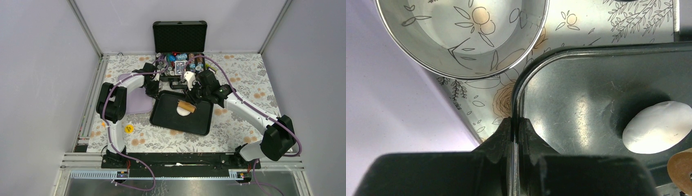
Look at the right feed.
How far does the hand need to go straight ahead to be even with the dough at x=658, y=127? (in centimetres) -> The dough at x=658, y=127: 1.5 centimetres.
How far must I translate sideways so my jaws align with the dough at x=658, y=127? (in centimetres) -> For the dough at x=658, y=127: 15.1 centimetres to the right.
